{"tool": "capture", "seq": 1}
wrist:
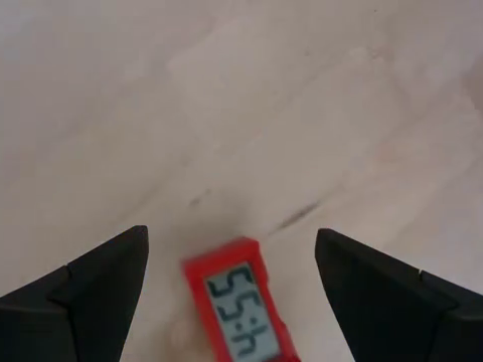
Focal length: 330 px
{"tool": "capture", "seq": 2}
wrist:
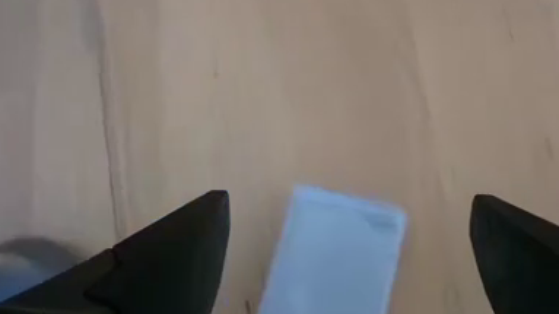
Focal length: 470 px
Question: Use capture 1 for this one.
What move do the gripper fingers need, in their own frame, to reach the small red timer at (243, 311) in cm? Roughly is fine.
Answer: right by 1 cm, down by 4 cm and forward by 2 cm

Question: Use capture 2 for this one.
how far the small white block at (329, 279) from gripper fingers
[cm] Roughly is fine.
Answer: 3 cm

